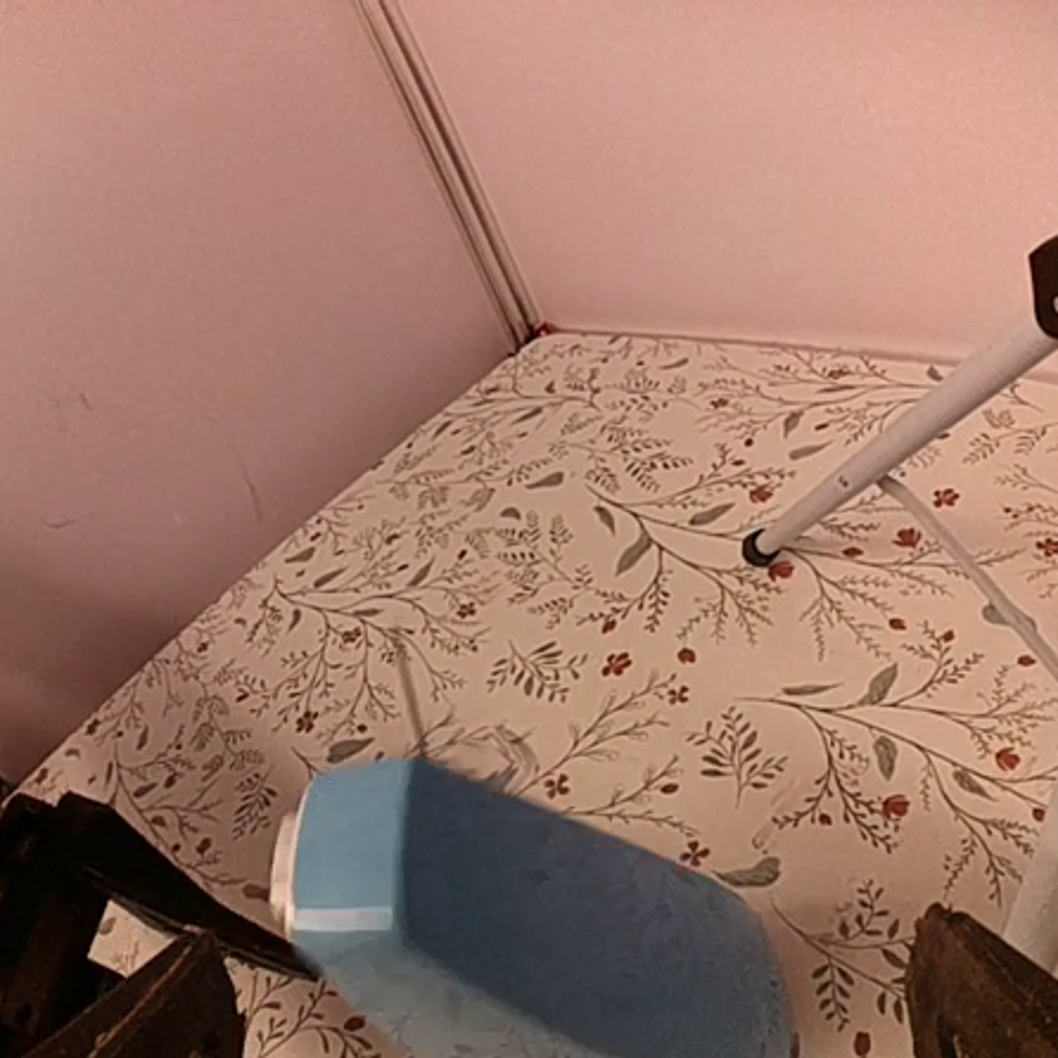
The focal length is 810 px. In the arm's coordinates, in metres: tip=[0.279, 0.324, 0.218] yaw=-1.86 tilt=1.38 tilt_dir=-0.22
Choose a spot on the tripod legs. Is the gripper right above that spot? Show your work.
Tripod legs: at (881, 463)
Spot straight below the gripper: below the image
Gap right in the image ≈ 0.092 m
Gap up in the image ≈ 0.190 m
Image right, in the arm's axes = (cos(yaw), sin(yaw)) = (cos(-1.86), sin(-1.86)) = (-0.285, -0.958)
Image up, in the arm's axes = (-sin(yaw), cos(yaw)) = (0.958, -0.285)
Move = gap right · image right + gap up · image up = 0.092 · (-0.285, -0.958) + 0.190 · (0.958, -0.285) = (0.156, -0.142) m
New position = tip + move = (0.279, 0.324) + (0.156, -0.142) = (0.435, 0.182) m
Distance to move = √(0.156² + (-0.142)²) = 0.211 m
Lined up (within 0.02 m)? 0.211 ≥ 0.02, so no
